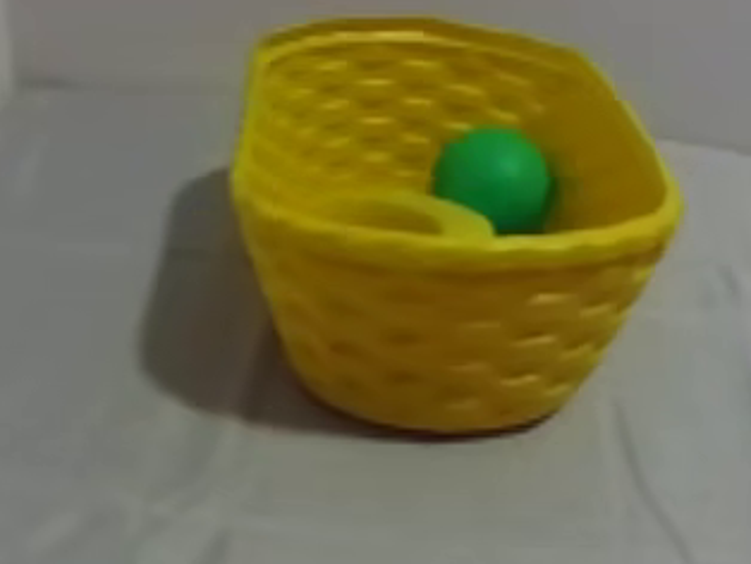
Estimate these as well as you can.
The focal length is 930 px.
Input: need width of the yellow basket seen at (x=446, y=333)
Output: Around 17.1 centimetres.
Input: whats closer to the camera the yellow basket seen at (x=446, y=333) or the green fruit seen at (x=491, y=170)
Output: The yellow basket.
